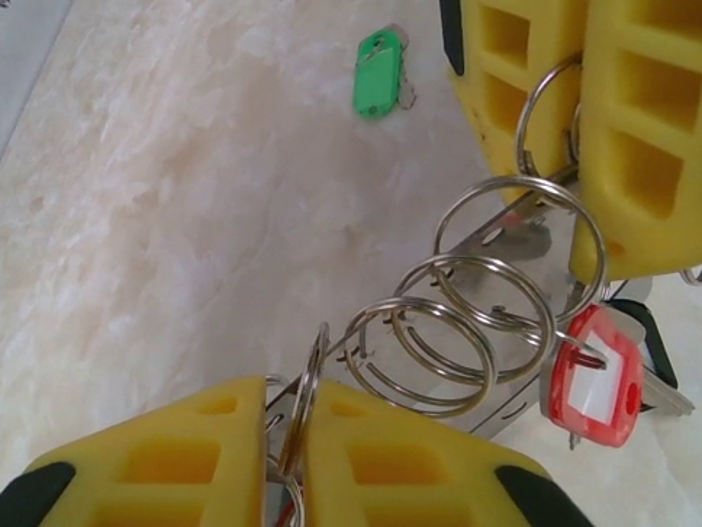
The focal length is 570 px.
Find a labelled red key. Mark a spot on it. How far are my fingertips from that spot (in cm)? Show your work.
Where the fingertips would meet: at (286, 406), depth ≈ 9.4 cm
Labelled red key: at (596, 404), depth ≈ 10.5 cm
Ahead = object depth − fingertip depth = 10.5 − 9.4 = 1.1 cm
Right of the fingertips ≈ 5.8 cm
Down from the fingertips ≈ 0.4 cm
Straight-line distance = √(ahead² + right² + down²) = √(1.1² + 5.8² + 0.4²) = 5.9 cm
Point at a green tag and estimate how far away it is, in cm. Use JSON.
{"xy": [376, 87], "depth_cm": 26.9}
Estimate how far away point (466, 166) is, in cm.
23.2
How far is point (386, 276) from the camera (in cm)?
23.1
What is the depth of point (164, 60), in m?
0.394
